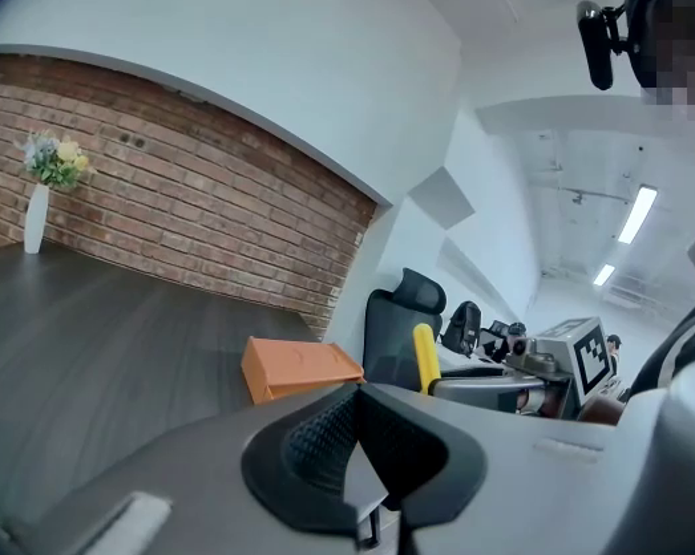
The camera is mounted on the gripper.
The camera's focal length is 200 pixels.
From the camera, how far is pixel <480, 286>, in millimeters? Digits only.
1989
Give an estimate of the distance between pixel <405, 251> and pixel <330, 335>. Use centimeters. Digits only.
58.2
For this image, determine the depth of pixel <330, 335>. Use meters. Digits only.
1.029
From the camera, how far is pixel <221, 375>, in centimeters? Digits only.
34.0
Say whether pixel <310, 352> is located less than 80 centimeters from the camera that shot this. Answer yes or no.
Yes.
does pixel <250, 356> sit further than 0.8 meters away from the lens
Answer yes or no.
No.
